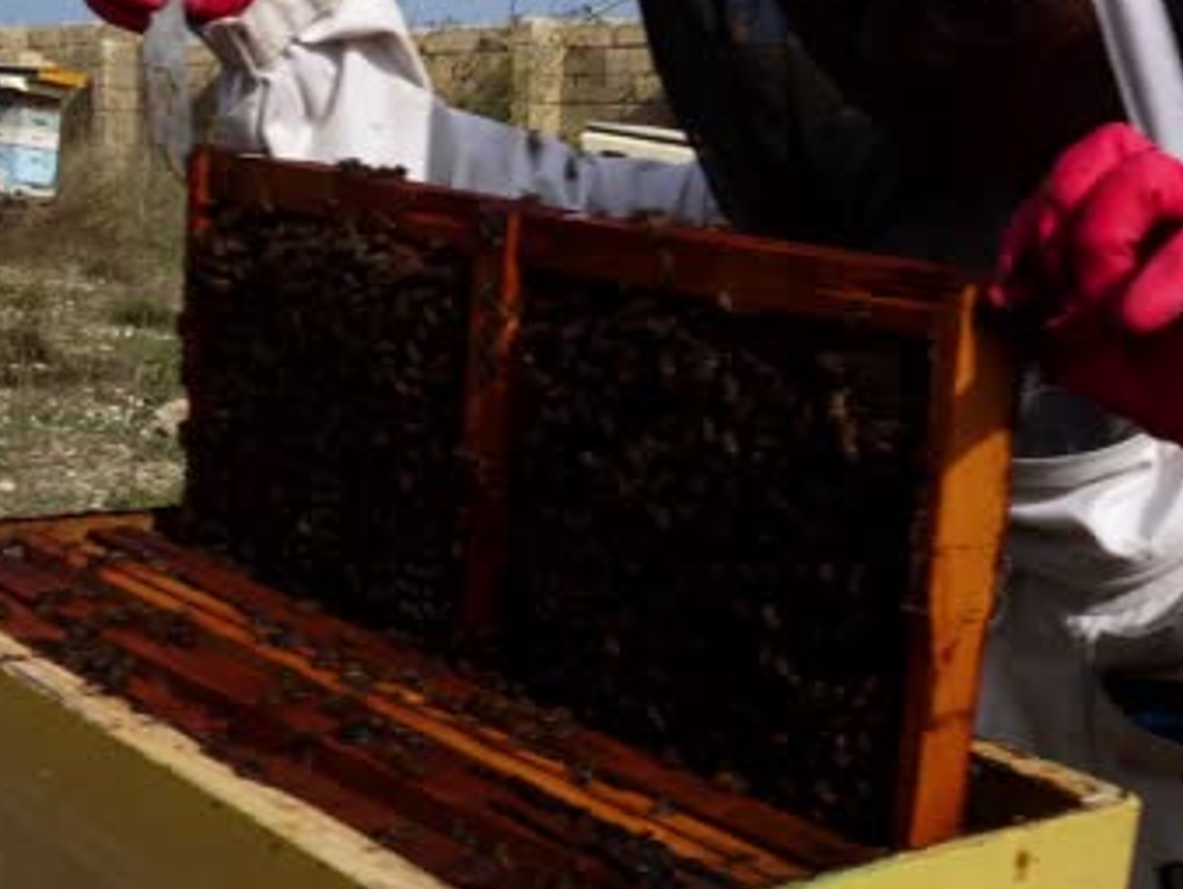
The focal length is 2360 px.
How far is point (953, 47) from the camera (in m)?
1.335
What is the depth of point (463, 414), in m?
1.271
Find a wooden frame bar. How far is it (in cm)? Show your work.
Location: (729, 288)
Edges: (204, 148), (995, 575)
Size in the image = sqrt((995 - 204)^2 + (575 - 148)^2) = 899 px
Actual size: about 40.1 cm
Depth = focal length * actual size / size in the image = 2360 * 40.1 / 899 = 105.3 cm
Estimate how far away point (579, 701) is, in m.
1.225
